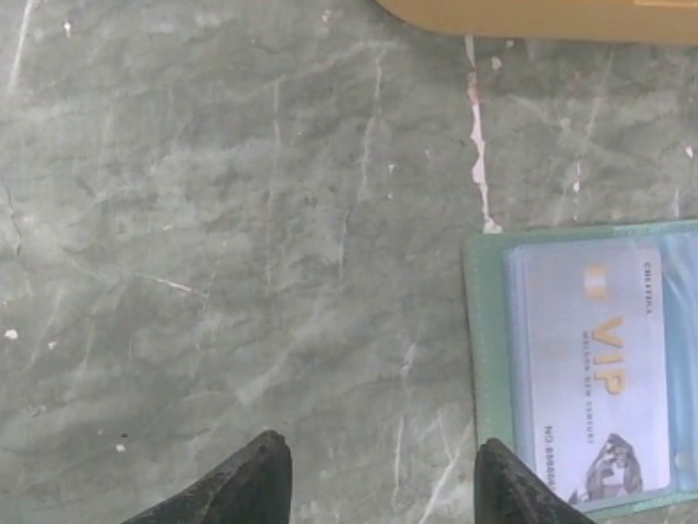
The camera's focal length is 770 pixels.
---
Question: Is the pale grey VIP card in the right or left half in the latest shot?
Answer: right

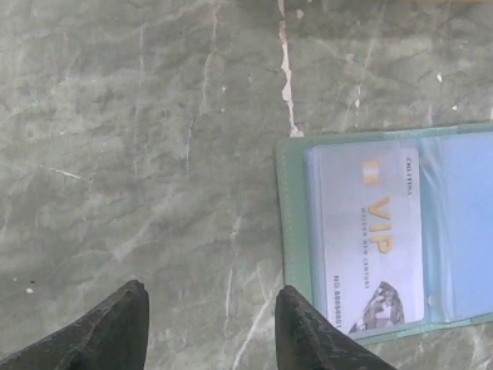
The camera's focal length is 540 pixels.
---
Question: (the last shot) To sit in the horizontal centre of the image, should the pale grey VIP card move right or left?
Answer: left

